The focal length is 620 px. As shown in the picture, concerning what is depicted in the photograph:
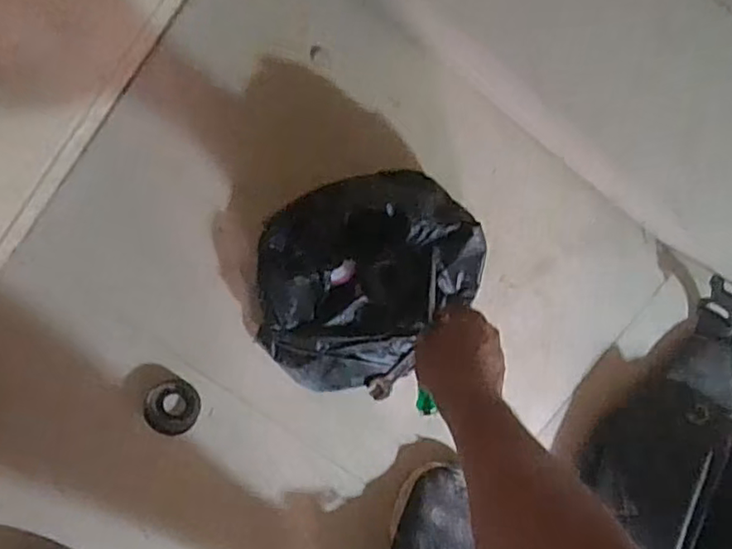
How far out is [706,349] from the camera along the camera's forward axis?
691mm

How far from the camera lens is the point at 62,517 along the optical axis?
705 mm

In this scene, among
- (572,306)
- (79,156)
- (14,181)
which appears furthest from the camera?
(572,306)

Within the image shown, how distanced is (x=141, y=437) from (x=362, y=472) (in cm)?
25.4

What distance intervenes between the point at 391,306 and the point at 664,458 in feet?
1.104

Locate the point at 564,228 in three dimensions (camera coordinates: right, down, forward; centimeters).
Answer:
(21.9, -5.1, 68.2)

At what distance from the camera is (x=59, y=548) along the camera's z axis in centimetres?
69.1

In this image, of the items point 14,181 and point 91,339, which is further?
point 91,339

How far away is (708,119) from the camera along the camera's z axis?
1.801 ft

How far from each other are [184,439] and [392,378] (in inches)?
9.67

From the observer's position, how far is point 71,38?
49.5 cm

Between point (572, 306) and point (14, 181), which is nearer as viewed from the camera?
point (14, 181)

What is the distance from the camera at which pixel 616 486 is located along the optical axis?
673 millimetres

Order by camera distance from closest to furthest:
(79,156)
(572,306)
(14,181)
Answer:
(14,181), (79,156), (572,306)

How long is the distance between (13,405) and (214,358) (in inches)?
8.50

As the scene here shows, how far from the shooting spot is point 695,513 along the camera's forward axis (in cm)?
64.6

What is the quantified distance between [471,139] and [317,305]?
0.789 ft

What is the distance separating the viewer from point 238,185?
0.668 m

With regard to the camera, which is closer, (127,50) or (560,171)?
(127,50)

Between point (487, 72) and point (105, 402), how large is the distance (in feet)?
1.762

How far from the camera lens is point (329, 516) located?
728mm

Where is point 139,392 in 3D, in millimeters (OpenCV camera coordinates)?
(-251, 130, 686)

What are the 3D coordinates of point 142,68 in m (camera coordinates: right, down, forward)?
(-0.229, -0.212, 0.637)
